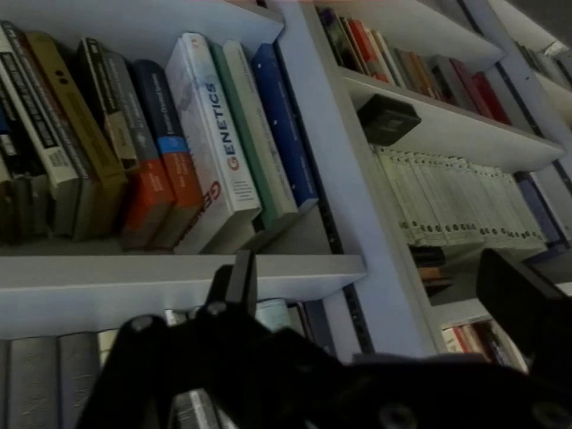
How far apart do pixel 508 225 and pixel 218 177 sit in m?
0.856

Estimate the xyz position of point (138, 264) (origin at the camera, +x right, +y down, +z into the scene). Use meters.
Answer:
(-0.115, 0.039, 0.319)

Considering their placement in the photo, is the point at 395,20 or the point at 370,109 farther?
the point at 395,20

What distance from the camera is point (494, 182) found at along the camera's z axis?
112.4 centimetres

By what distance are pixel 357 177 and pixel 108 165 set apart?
11.77 inches

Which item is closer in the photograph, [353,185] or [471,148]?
[353,185]

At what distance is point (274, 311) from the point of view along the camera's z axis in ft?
1.446

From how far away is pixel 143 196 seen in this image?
1.701ft

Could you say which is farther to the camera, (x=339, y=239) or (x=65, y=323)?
(x=339, y=239)

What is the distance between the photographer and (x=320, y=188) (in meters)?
0.537

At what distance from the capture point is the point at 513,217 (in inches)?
43.11

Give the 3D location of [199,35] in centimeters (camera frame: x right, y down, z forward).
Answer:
(-12.5, -25.9, 59.1)

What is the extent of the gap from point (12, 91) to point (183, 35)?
23.2 centimetres

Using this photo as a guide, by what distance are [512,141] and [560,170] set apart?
0.310m

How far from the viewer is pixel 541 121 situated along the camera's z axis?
128.7 cm

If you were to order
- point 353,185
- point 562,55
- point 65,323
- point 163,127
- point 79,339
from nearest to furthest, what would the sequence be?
point 65,323 → point 79,339 → point 353,185 → point 163,127 → point 562,55

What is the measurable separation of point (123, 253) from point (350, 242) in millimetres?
336

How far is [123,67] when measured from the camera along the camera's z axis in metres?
0.579

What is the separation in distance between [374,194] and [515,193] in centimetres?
89.5

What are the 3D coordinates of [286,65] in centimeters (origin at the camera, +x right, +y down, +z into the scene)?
(0.1, -22.5, 61.4)

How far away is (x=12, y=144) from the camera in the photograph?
1.455 feet

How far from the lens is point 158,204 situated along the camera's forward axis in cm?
51.9

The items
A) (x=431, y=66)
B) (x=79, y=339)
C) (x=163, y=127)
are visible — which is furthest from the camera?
(x=431, y=66)
